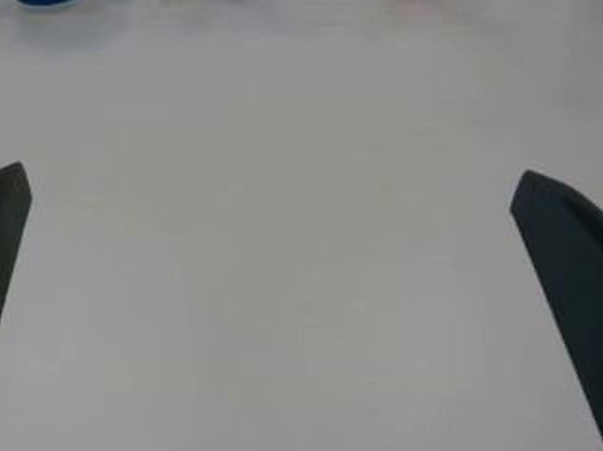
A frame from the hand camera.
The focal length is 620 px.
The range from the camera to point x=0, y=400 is 24 cm.
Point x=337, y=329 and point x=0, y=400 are 14 cm apart.
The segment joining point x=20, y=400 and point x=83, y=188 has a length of 13 cm.
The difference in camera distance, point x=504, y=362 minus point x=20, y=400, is 4 cm.
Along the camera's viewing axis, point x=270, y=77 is 42 cm out.
